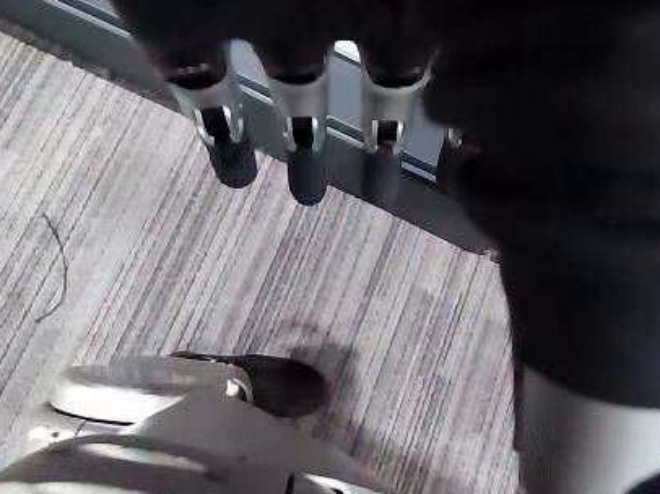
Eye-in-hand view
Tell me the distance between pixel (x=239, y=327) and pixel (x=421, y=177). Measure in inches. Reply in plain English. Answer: Roughly 10.1 in.
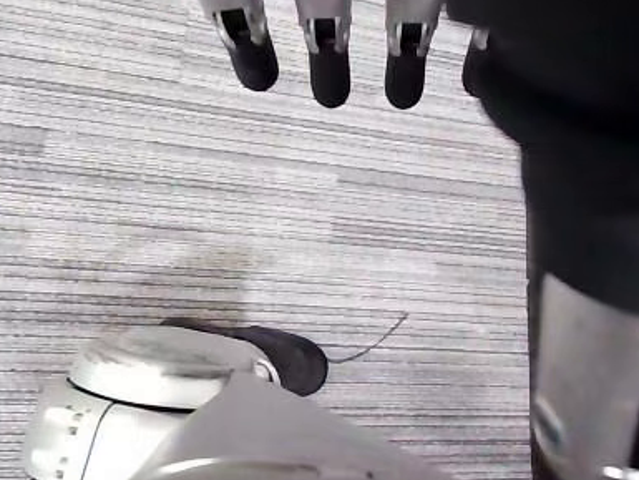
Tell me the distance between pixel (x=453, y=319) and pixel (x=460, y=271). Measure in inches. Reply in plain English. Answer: Roughly 2.3 in.
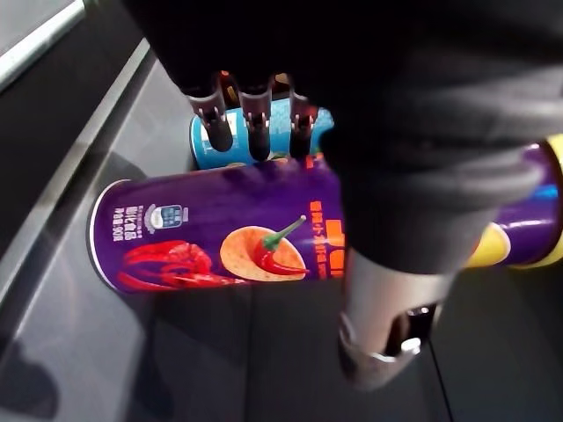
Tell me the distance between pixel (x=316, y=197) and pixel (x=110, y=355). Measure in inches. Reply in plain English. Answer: Roughly 5.7 in.
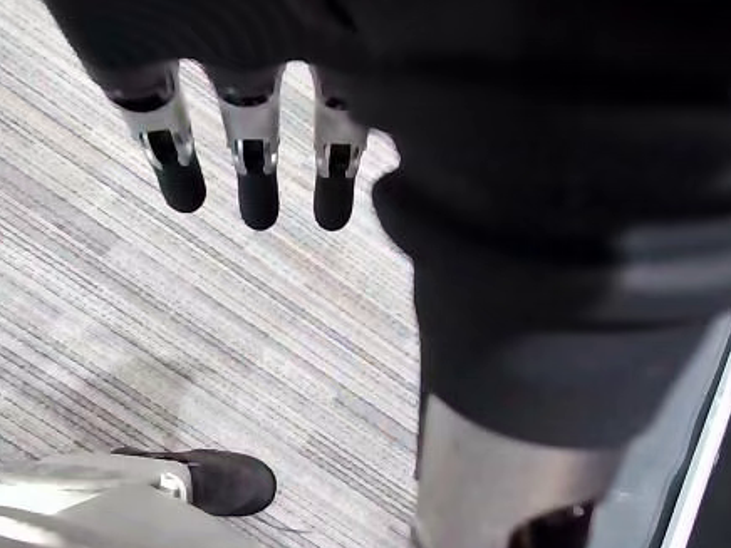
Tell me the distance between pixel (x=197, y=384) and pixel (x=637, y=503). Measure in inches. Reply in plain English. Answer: Roughly 18.5 in.
